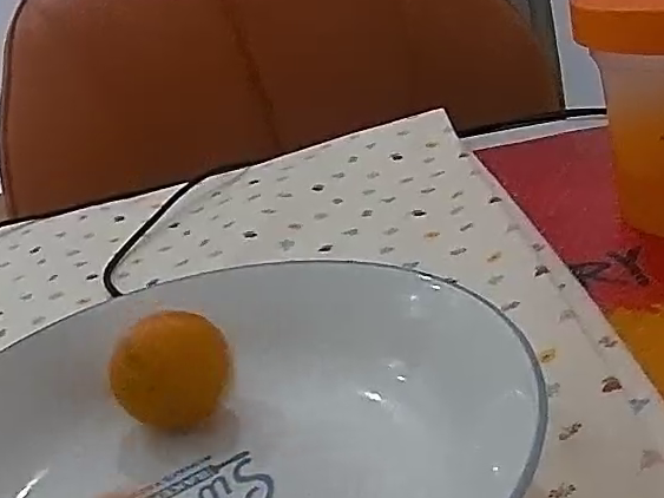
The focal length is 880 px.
Question: In normalised coordinates running from -1 at the left edge to +1 at the right edge, is the small orange at column 170, row 371's horizontal coordinate negative or positive?
A) negative
B) positive
Answer: A

Question: Is the small orange at column 170, row 371 closer to the image's right edge than to its left edge?
A) no
B) yes
Answer: A

